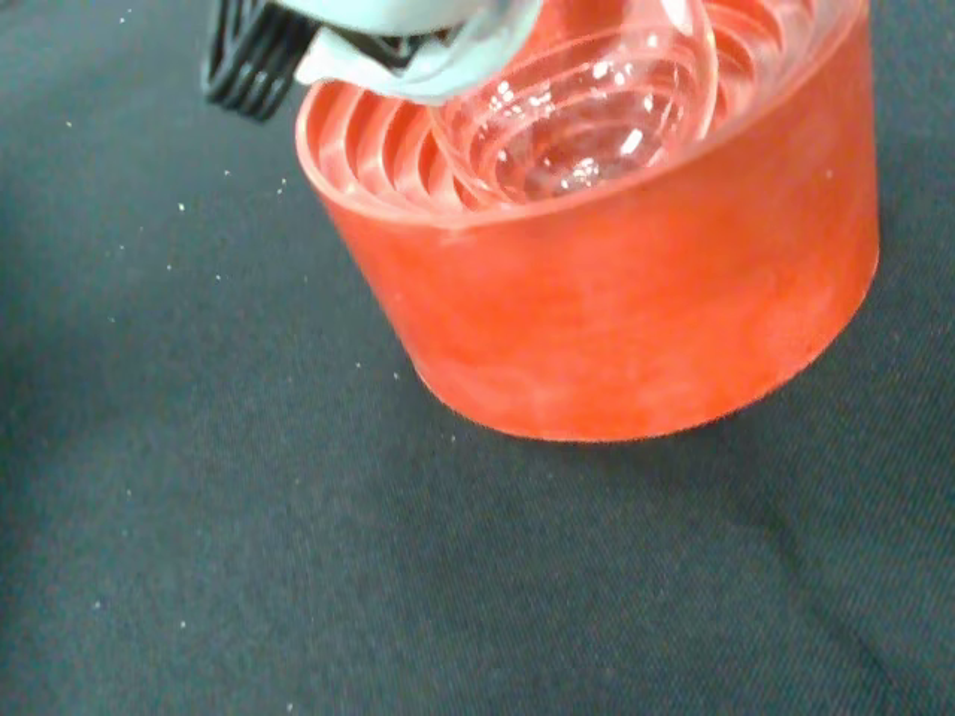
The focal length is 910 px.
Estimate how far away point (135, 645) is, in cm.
15.8
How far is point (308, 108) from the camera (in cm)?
16.1
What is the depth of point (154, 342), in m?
0.21
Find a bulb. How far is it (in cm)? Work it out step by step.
Pixel: (608, 88)
Opposite edges: (434, 136), (713, 48)
Apparent span = √((713 - 434)² + (136 - 48)²) = 293 px
True span ≈ 4.8 cm
Depth = focal length × true span / apparent span = 910 × 4.8 / 293 = 14.9 cm
